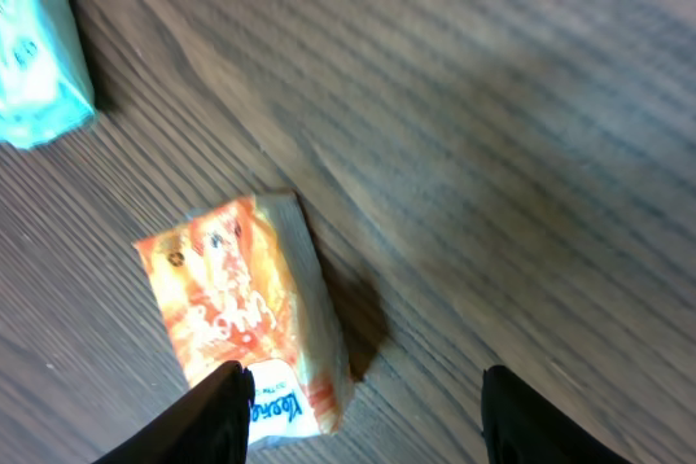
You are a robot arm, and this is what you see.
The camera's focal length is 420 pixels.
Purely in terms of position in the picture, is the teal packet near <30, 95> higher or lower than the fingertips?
In the picture, the teal packet near <30, 95> appears higher than the fingertips.
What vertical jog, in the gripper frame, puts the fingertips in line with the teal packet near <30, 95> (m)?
Shift 0.055 m up.
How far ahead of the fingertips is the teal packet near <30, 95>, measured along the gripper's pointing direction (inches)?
Roughly 2.9 in.
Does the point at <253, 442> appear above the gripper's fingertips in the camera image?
No.
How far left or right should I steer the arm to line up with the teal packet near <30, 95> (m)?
0.117 m left, more or less.
